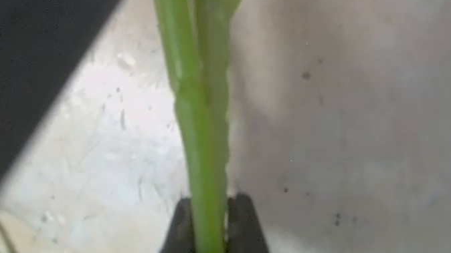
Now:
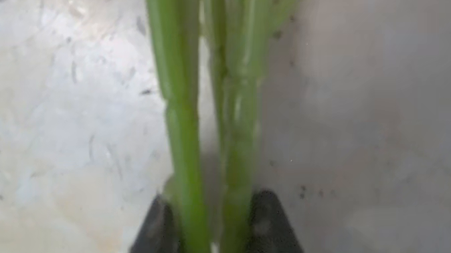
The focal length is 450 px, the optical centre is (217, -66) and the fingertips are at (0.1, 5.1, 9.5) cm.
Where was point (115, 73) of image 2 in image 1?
[161, 118]
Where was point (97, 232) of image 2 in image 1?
out of view
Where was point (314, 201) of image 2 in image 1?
[349, 228]
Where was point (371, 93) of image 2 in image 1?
[393, 123]
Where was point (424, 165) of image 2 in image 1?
[445, 188]
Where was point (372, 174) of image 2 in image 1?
[399, 199]
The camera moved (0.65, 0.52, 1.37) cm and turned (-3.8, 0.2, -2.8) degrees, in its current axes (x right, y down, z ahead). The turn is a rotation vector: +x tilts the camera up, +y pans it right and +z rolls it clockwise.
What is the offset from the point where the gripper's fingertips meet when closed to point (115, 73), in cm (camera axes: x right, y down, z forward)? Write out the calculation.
Match in image 1: (161, 118)
Lens distortion: small
Corrected for the turn = (161, 118) rotated by (3.8, -0.2, 2.8) degrees = (153, 81)
Disparity in x = 153 - 115 = 38 px
Pixels from centre = 153 - 217 = -64 px
Depth = (focal length * move right - pixels from centre * move ahead) / disparity = (450 * 0.65 - (-64) * 1.37) / 38 = (292.5 - (-87.68)) / 38 = 380.18 / 38 = 10.0 cm
Right of the camera ≈ -2.3 cm
Down from the camera ≈ 2.9 cm
Offset = (right, down, depth) - fingertips = (-2.3, 2.9, 10.0) - (0.1, 5.1, 9.5) = (-2.4, -2.2, 0.5) cm
Is that point where the fingertips would close? maybe
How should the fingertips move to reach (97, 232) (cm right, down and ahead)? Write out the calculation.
Match in image 1: out of view, so can't triangulate
Estimated depth ≈ 10.9 cm
Right of the camera ≈ -2.9 cm
Down from the camera ≈ 6.7 cm
Offset = (right, down, depth) - fingertips = (-2.9, 6.7, 10.9) - (0.1, 5.1, 9.5) = (-3.0, 1.6, 1.4) cm
Is that point where the fingertips would close? no
